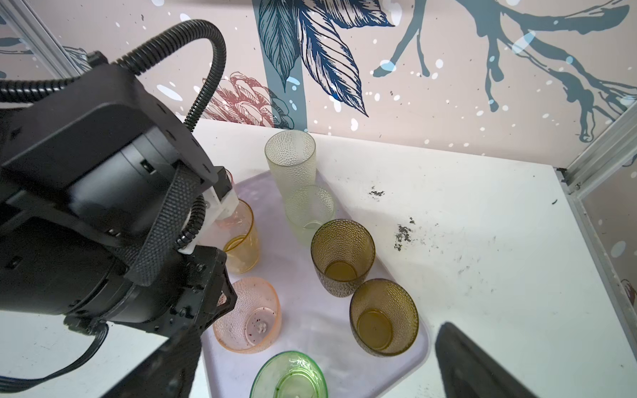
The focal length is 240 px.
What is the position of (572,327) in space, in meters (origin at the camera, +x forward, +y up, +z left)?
(0.318, -0.159, -0.335)

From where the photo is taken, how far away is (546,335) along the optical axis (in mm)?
314

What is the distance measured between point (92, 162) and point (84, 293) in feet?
0.260

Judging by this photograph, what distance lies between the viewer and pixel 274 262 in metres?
0.386

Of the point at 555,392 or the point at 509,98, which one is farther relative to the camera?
the point at 509,98

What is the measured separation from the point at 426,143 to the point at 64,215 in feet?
1.875

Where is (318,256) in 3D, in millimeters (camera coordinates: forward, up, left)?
(322, -72, 0)

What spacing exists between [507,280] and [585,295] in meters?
0.099

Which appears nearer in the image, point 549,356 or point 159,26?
point 549,356

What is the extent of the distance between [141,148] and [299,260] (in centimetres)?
30.6

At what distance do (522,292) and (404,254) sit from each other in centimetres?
16.6

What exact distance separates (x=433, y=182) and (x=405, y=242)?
142mm

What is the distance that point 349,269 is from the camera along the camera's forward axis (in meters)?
0.370

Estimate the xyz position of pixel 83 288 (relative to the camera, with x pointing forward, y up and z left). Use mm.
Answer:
(132, -46, 128)

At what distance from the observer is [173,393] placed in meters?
0.080

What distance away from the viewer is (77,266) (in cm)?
12.7

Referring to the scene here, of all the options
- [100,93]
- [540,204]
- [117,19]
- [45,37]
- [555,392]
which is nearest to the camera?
[100,93]

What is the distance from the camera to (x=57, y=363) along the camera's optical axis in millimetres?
320

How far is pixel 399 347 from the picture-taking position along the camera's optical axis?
0.255m

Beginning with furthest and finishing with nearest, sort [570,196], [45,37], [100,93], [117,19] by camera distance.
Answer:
1. [45,37]
2. [117,19]
3. [570,196]
4. [100,93]

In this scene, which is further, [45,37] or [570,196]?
[45,37]

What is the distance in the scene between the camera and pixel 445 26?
0.383m

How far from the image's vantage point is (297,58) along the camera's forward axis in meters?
0.479
